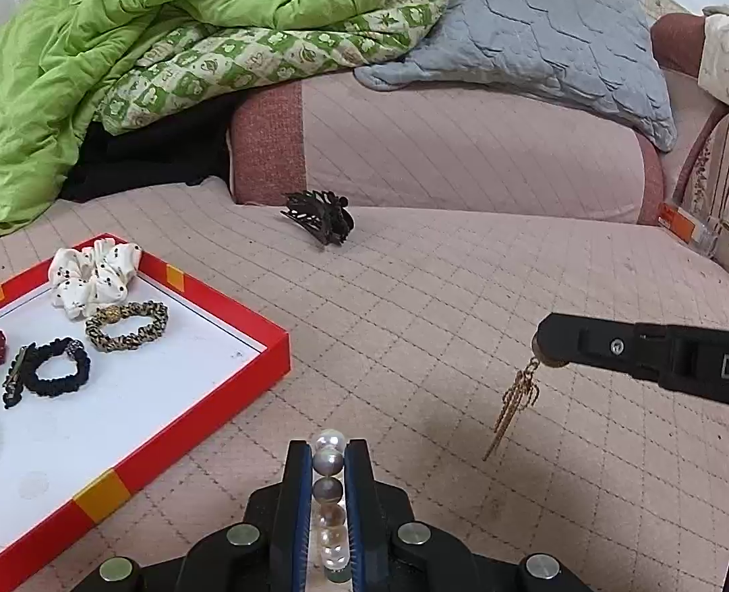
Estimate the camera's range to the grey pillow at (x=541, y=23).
55.2 centimeters
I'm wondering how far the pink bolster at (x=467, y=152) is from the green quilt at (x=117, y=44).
53.8 centimeters
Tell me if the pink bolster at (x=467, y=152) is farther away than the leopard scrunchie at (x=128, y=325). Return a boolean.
true
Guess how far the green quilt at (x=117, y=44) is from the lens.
44.1 centimeters
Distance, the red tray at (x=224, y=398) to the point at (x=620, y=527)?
24.4 centimeters
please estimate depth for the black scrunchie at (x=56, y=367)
22.9 centimeters
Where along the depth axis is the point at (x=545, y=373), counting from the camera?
29.6 centimeters
